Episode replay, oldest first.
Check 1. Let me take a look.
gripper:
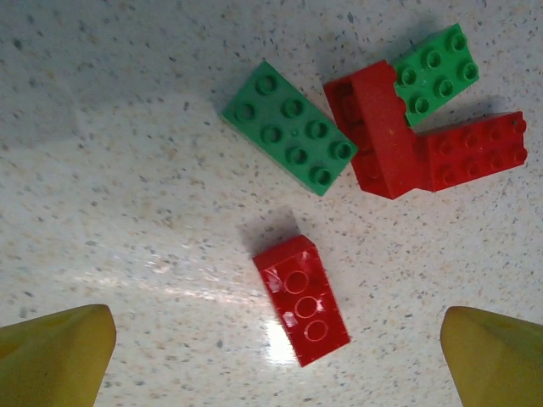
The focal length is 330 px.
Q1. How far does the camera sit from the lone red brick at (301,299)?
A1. about 17.2 cm

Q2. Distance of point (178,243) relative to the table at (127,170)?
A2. about 4.5 cm

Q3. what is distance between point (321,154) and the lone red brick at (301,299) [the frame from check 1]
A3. about 7.5 cm

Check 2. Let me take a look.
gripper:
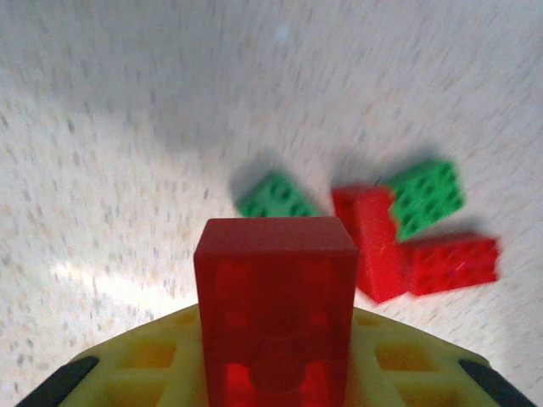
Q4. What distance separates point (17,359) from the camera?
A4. about 17.1 cm

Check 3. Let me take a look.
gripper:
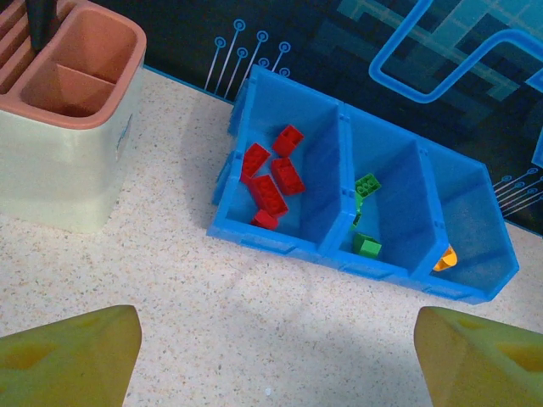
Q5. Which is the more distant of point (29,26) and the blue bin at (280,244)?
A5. the blue bin at (280,244)

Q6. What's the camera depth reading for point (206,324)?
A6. about 38.6 cm

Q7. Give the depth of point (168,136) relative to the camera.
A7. about 49.0 cm

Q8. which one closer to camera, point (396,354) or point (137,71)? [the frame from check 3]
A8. point (137,71)

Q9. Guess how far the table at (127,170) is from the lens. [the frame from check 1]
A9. about 16.0 cm

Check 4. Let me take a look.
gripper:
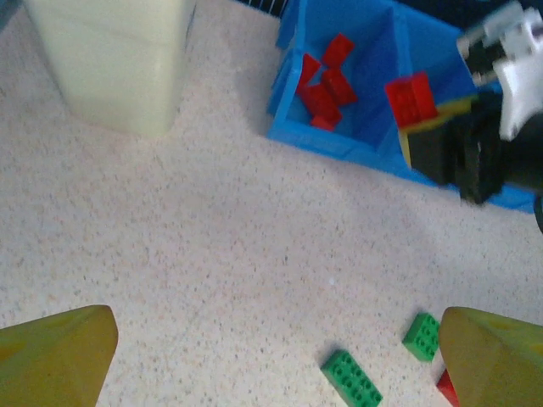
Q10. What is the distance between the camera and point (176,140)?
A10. about 40.9 cm

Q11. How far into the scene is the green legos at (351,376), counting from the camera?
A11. about 34.8 cm

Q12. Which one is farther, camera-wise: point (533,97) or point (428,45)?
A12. point (428,45)

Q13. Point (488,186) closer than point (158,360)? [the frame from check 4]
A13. yes

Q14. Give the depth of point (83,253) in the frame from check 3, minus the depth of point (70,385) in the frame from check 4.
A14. 29.5 cm

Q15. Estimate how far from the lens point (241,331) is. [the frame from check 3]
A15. about 39.9 cm

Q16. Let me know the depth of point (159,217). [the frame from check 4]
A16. about 36.7 cm

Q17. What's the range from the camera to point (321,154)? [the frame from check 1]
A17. about 16.2 cm

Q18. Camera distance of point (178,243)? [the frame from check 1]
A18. about 17.3 cm

